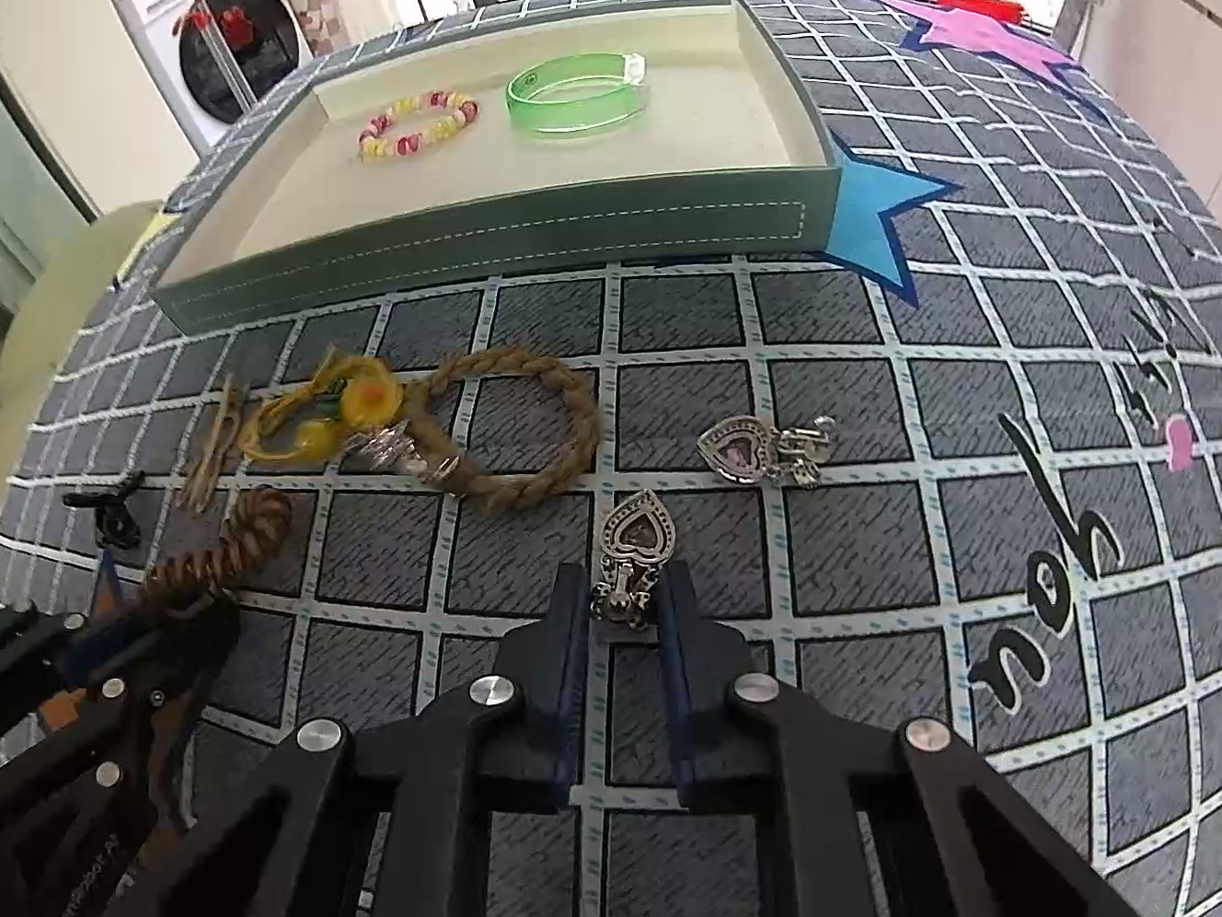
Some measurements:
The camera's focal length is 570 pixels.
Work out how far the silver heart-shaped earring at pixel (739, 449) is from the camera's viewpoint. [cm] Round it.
Approximately 14 cm.

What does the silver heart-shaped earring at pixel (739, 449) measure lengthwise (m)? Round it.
Roughly 0.03 m at its longest.

